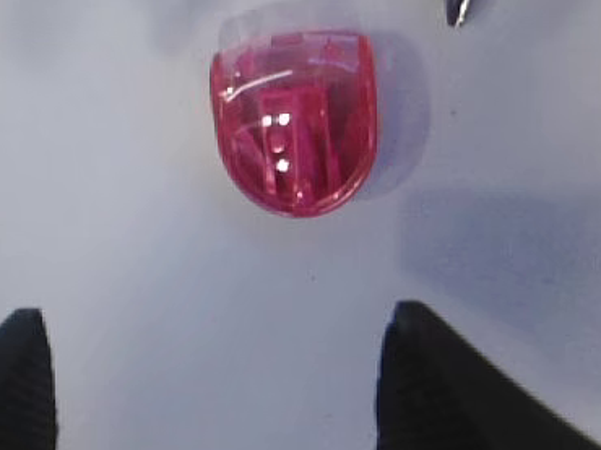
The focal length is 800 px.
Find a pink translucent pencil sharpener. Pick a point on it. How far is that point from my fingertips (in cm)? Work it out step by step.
Where the fingertips would meet: pixel (210, 327), depth ~ 12.1 cm
Pink translucent pencil sharpener: pixel (291, 93), depth ~ 17.5 cm
Ahead = object depth - fingertip depth = 17.5 - 12.1 = 5.4 cm
Right of the fingertips ~ 1.7 cm
Down from the fingertips ~ -4.0 cm
Distance = sqrt(ahead**2 + right**2 + down**2) = sqrt(5.4**2 + 1.7**2 + (-4.0)**2) = 6.9 cm
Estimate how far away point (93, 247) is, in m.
0.216
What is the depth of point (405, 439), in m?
0.106
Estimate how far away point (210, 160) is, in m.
0.203
